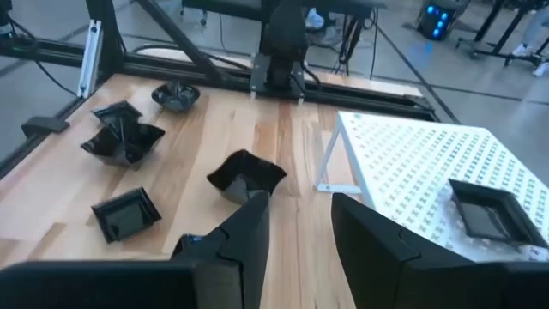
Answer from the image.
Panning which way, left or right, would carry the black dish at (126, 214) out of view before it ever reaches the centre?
right
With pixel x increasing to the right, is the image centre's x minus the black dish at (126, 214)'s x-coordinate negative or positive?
positive
